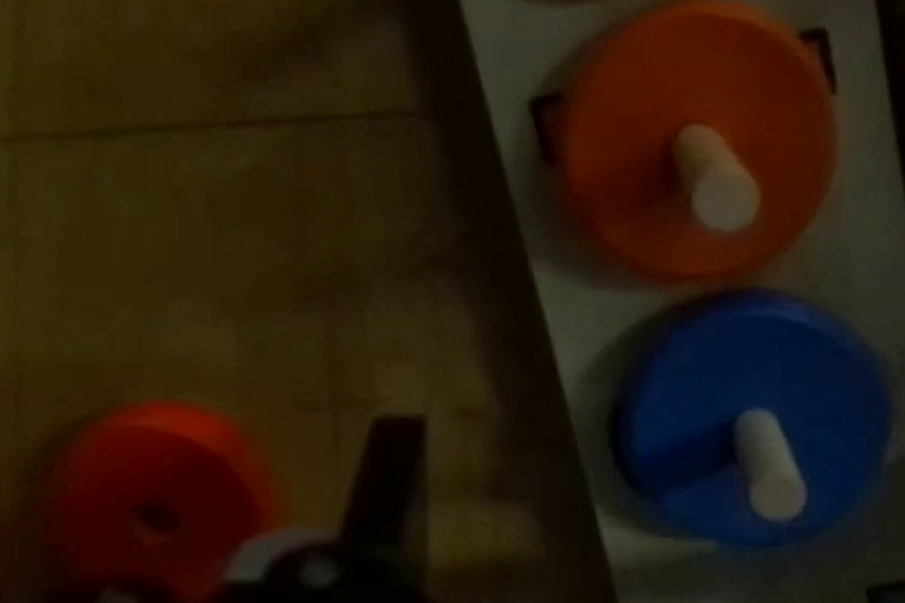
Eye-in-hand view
**Is the blue disc located at (689, 401) narrow enough for the jaws at an opening of 1.7 centimetres?**
Nope.

**In the picture, does the path from the wooden board located at (511, 42) to the blue disc located at (689, 401) go down or up?**
Down.

**If the blue disc located at (689, 401) stays put, which way does the wooden board located at (511, 42) go to reach it, right or left?**
Right.

